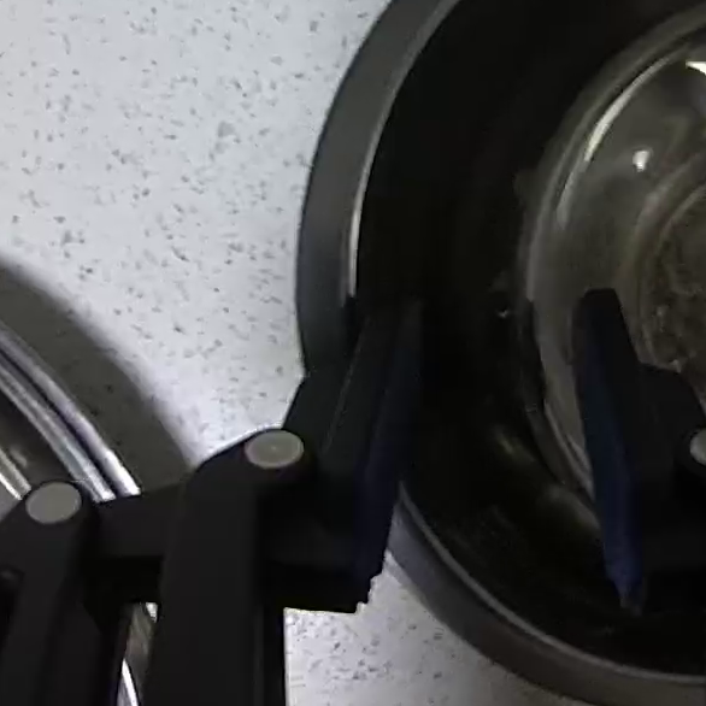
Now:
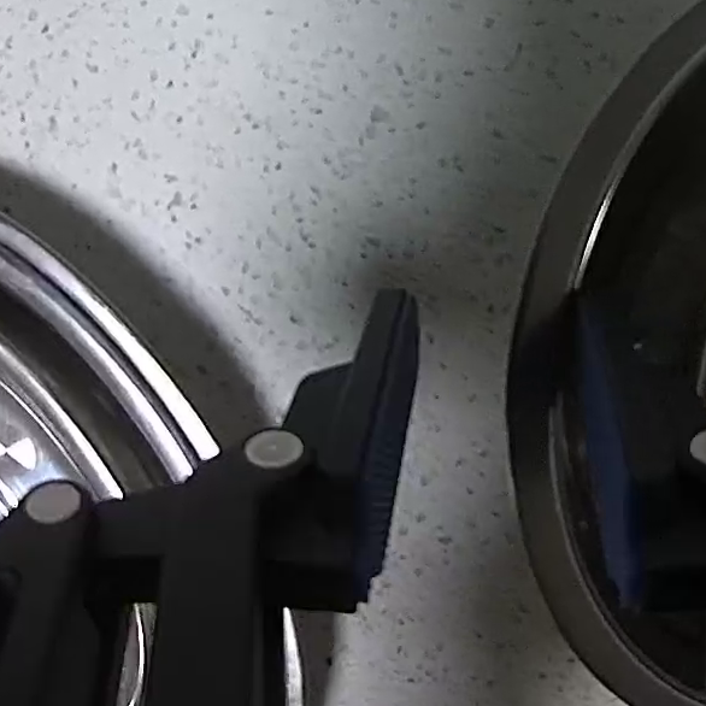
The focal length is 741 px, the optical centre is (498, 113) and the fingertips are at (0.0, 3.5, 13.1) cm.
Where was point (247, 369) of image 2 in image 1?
[144, 382]
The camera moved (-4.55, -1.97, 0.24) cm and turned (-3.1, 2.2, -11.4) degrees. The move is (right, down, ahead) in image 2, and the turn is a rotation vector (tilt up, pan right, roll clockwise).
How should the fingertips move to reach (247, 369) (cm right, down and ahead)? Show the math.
Same point in image 1: (144, 382)
Lens distortion: too large to triangulate
Estimated depth ~ 15.5 cm
Right of the camera ~ -5.7 cm
Down from the camera ~ 5.8 cm
Offset = (right, down, depth) - fingertips = (-5.7, 5.8, 15.5) - (0.0, 3.5, 13.1) = (-5.7, 2.3, 2.4) cm
Is that point where the fingertips would close? no
